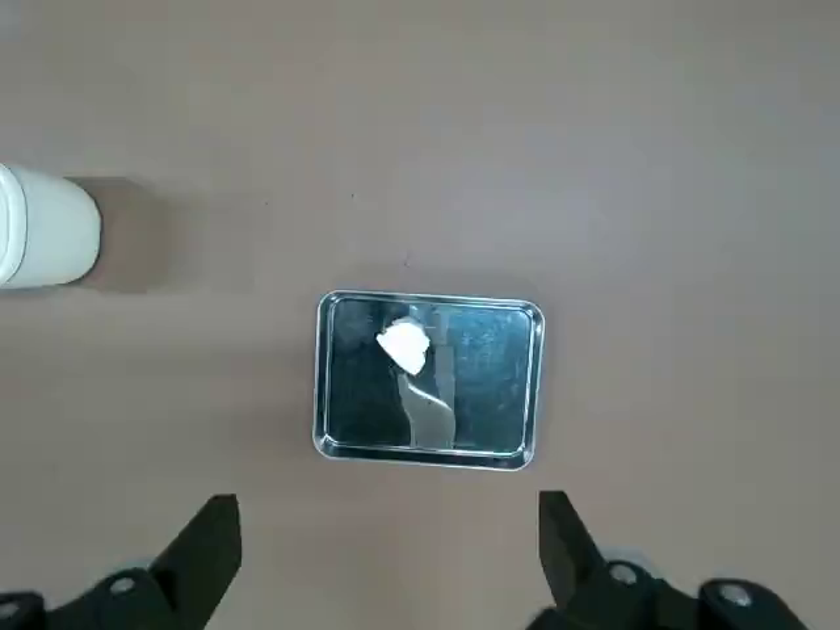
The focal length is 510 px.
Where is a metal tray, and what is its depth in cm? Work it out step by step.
Position in the image: (465, 412)
Edges: (315, 373), (538, 386)
Size in the image = sqrt((538 - 315)**2 + (386 - 373)**2) = 223 px
Physical size ~ 26.7 cm
Depth = focal length * physical size / size in the image = 510 * 26.7 / 223 = 61.1 cm
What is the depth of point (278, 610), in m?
0.648
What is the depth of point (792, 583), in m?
0.621
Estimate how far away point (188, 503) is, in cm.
63.9
